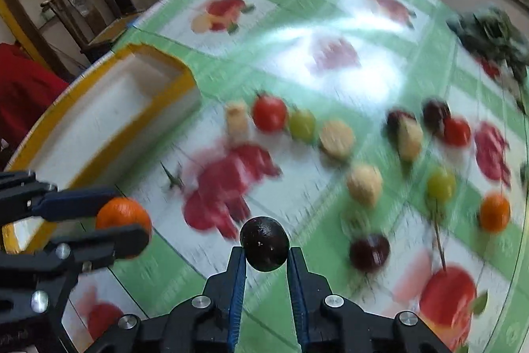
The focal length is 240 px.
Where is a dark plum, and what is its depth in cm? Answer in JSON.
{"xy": [264, 243], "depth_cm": 11.5}
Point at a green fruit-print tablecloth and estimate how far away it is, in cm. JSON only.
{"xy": [339, 11], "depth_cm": 28.2}
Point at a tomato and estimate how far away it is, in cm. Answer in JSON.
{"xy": [269, 114], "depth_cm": 19.3}
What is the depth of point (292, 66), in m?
0.25
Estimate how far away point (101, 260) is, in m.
0.09
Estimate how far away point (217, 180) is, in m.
0.20
